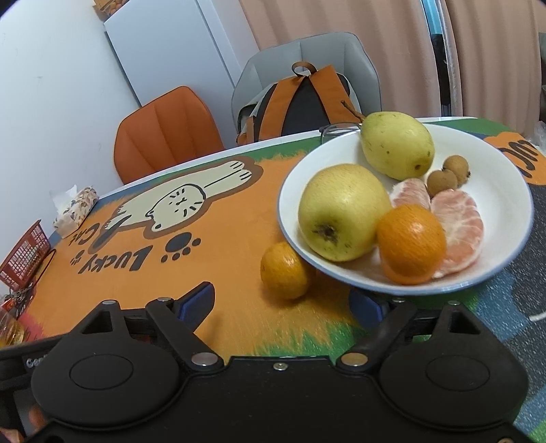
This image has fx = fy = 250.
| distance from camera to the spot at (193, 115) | 90 cm |
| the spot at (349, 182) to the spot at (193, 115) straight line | 95 cm |
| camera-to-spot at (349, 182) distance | 14 cm |
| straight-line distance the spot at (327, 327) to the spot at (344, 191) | 9 cm |
